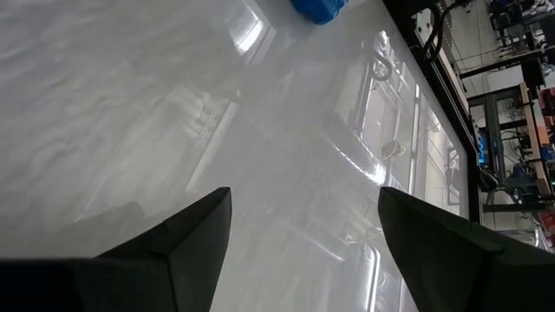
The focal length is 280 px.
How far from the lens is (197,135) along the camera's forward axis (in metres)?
0.159

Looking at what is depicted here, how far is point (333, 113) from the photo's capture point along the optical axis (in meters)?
0.262

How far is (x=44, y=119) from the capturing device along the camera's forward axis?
0.112 m

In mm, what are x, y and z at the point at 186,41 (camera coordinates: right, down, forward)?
(-52, -67, 165)

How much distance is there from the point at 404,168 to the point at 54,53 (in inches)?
14.10

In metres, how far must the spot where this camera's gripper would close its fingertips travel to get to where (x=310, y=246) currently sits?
0.113

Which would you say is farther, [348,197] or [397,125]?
[397,125]

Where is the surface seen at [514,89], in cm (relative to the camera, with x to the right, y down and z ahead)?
(276.3, -75.3, 321.7)

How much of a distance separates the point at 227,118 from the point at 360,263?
0.579ft

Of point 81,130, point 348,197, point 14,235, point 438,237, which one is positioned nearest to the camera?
point 438,237

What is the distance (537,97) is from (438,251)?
4.147 m

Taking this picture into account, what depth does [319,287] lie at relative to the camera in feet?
0.683

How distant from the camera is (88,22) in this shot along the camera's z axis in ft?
0.426

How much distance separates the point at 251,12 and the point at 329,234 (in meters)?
0.183

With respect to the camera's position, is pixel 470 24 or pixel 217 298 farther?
pixel 470 24

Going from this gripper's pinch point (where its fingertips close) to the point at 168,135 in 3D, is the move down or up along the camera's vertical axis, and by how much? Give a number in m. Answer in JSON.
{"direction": "up", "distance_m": 0.029}

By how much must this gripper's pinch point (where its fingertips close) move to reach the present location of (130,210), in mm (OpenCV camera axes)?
(-77, 7, 19)

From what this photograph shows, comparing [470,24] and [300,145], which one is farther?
[470,24]

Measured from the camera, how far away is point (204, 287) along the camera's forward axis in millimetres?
78

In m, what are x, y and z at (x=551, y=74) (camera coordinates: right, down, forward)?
(3.084, -0.894, 3.126)

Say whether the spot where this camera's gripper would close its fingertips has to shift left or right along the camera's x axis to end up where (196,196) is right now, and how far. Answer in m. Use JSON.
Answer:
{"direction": "left", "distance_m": 0.054}

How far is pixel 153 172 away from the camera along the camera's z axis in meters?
0.139

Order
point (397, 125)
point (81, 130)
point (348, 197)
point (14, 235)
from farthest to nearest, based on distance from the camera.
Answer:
point (397, 125) → point (348, 197) → point (81, 130) → point (14, 235)

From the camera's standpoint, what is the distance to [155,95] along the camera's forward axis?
146mm

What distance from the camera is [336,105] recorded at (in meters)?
0.270

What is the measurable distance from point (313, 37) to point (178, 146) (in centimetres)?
17.6

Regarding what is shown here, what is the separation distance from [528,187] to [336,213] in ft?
11.833
